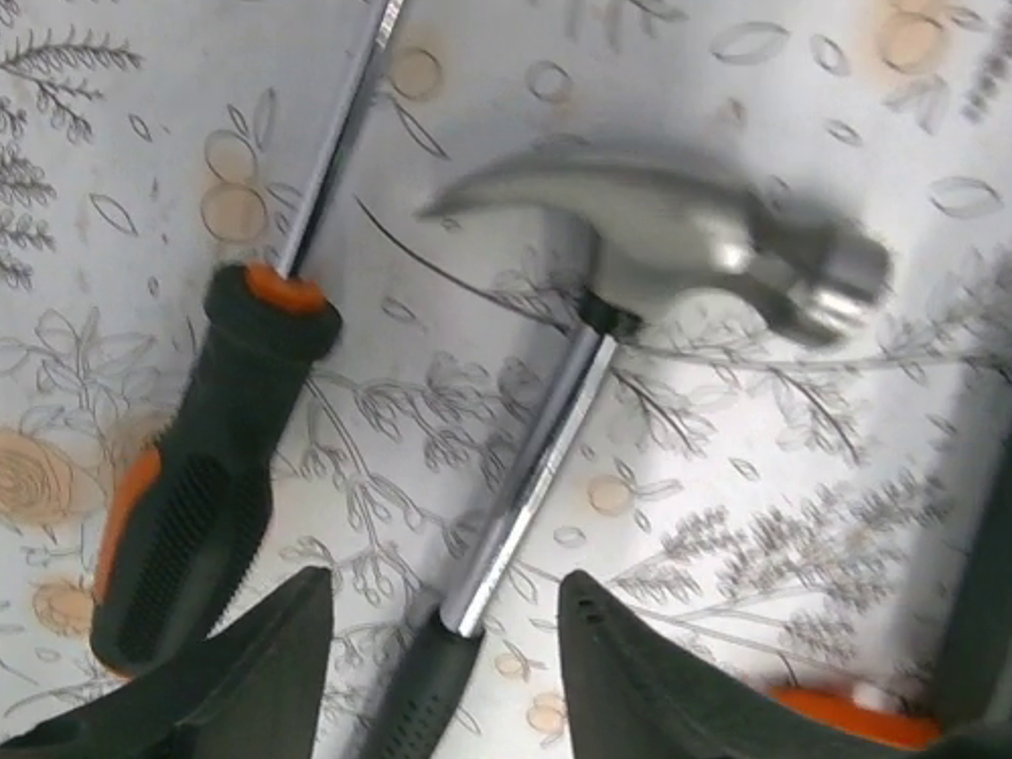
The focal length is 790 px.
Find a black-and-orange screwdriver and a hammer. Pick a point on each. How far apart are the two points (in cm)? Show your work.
Black-and-orange screwdriver: pixel (193, 504), depth ≈ 14.9 cm
Hammer: pixel (680, 226), depth ≈ 12.3 cm
Gap in the image plane ≈ 9.5 cm
Depth gap = 14.9 - 12.3 = 2.6 cm
Total distance = sqrt(gap in the image plane^2 + depth gap^2) = sqrt(9.5^2 + 2.6^2) = 9.8 cm
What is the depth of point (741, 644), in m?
0.18
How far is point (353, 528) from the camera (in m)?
0.18
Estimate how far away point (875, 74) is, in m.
0.12
